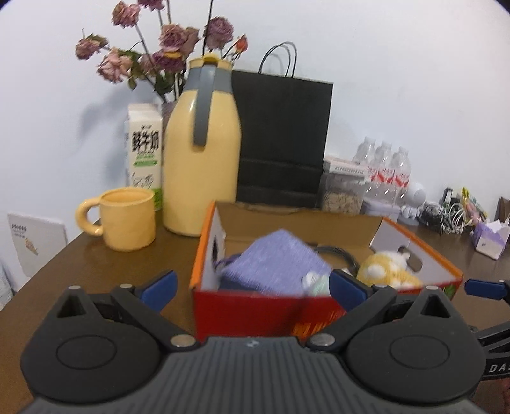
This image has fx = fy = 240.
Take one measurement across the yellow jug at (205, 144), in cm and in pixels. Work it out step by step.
Physical size ≈ 13.4 cm
Endpoints: (163, 141), (240, 147)
Apparent size = √((240 - 163)² + (147 - 141)²) = 77 px
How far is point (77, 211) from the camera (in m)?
0.314
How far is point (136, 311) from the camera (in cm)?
7.2
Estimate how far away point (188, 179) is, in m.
0.375
